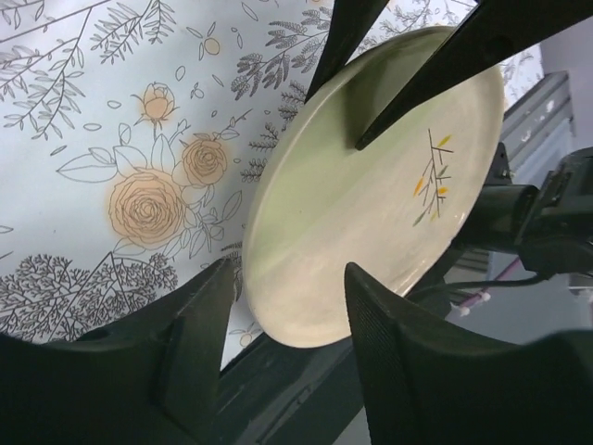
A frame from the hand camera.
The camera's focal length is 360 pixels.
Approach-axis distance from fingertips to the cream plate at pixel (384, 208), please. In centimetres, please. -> 7.6
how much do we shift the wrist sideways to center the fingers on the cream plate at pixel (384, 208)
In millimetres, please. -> right by 61
